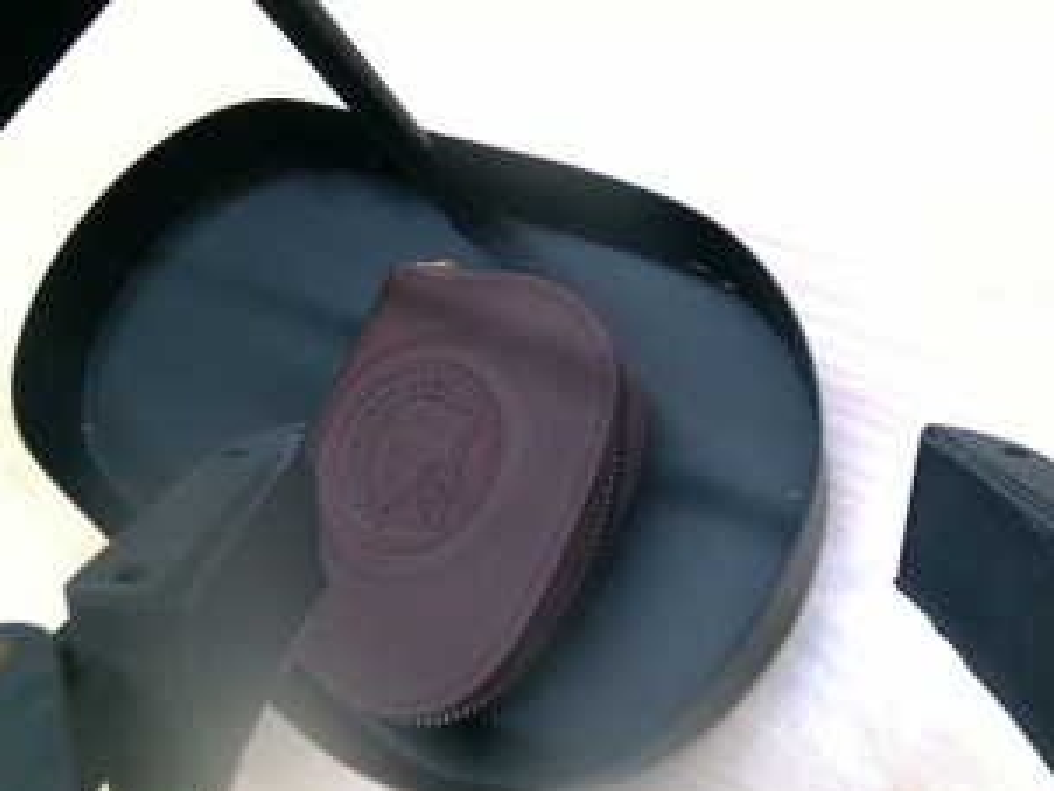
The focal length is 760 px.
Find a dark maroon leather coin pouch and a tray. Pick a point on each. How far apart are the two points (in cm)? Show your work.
Dark maroon leather coin pouch: pixel (467, 474), depth ~ 17.3 cm
Tray: pixel (152, 211), depth ~ 30.9 cm
Offset in the image plane ~ 17.3 cm
Depth offset = 30.9 - 17.3 = 13.6 cm
Straight-line distance = sqrt(offset in the image plane**2 + depth offset**2) = sqrt(17.3**2 + 13.6**2) = 22.0 cm
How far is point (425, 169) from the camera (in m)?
0.23
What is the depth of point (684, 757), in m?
0.16
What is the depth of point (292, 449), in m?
0.09
